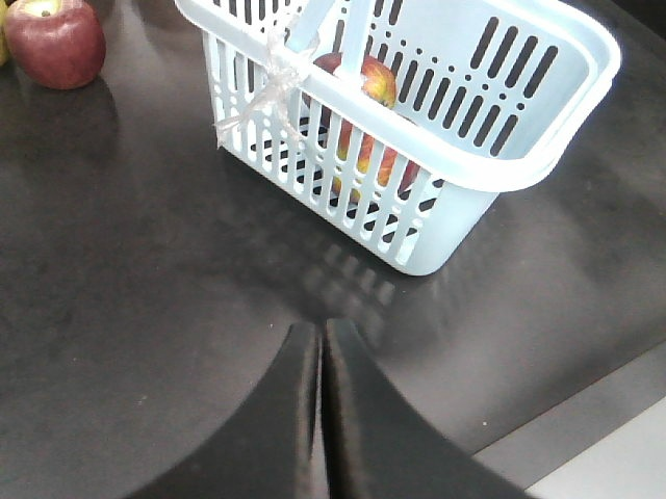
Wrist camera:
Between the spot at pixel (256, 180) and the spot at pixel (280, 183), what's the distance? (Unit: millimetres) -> ~32 millimetres
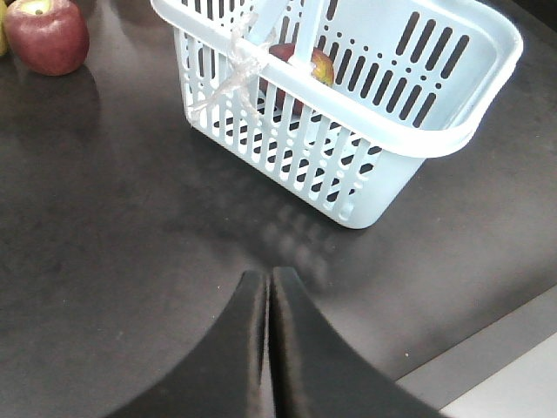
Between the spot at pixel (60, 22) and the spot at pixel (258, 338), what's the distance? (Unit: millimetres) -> ~453 millimetres
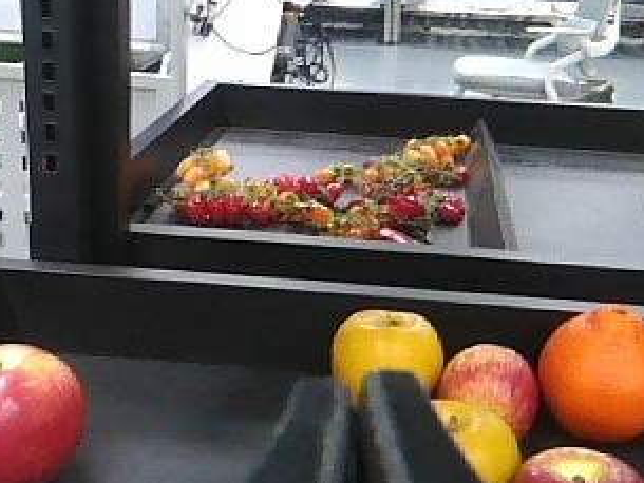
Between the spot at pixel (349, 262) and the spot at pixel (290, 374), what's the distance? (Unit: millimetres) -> ~133 millimetres
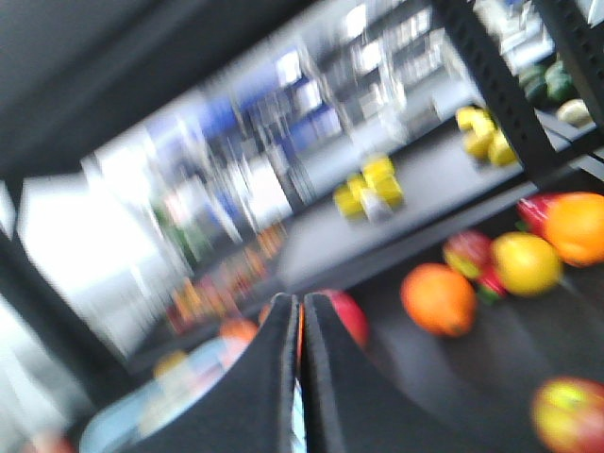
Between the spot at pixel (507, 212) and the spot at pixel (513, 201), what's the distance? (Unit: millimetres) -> ~21 millimetres
